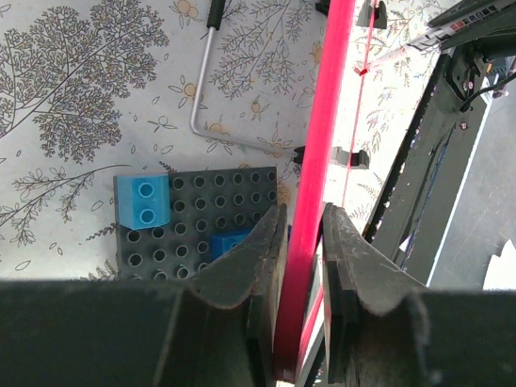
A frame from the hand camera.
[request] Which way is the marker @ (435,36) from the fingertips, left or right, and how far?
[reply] 8.3 centimetres right
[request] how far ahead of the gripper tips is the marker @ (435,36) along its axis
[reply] 15.7 centimetres
